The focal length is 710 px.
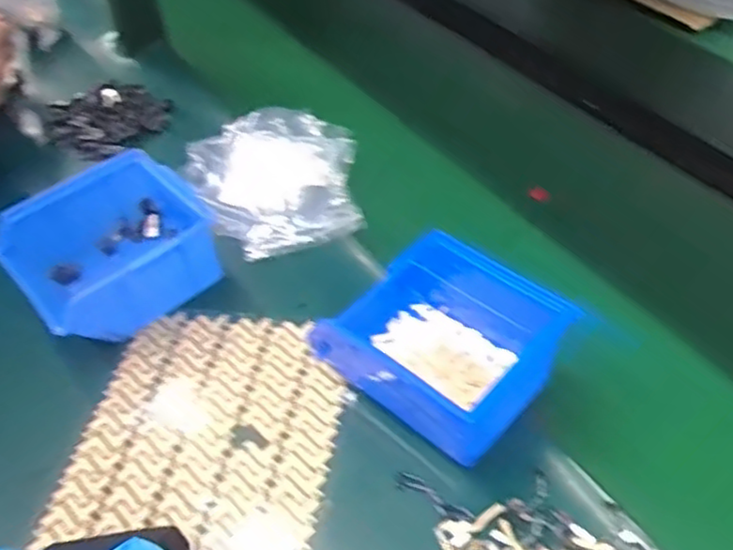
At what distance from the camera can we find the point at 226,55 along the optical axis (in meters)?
0.97

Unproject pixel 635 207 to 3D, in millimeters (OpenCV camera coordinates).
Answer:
(344, -86, 894)

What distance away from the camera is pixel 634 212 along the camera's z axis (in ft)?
2.95

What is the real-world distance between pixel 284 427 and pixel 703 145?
25.14 inches

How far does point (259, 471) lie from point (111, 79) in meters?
0.54

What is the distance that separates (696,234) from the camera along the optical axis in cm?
90.2

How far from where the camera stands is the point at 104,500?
0.45 m

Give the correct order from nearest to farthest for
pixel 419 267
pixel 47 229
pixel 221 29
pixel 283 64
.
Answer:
pixel 419 267, pixel 47 229, pixel 221 29, pixel 283 64

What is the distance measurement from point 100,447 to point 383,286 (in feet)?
0.71

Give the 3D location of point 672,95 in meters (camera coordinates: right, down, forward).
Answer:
(0.350, -0.206, 0.800)

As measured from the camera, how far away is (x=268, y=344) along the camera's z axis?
52.3 centimetres

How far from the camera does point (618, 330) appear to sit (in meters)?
0.46

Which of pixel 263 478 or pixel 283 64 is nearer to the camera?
pixel 263 478

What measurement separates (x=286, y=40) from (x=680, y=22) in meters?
0.53

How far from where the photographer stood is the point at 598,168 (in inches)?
34.08

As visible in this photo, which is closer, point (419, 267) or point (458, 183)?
point (419, 267)

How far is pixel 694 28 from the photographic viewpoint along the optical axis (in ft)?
2.73

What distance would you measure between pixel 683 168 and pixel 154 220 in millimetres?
631

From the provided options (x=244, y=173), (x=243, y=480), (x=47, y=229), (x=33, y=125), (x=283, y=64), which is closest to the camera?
(x=243, y=480)

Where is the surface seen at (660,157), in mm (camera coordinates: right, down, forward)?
(361, -145, 859)

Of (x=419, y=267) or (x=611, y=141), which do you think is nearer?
(x=419, y=267)

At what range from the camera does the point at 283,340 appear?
0.52 meters

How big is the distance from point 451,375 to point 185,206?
0.930 feet
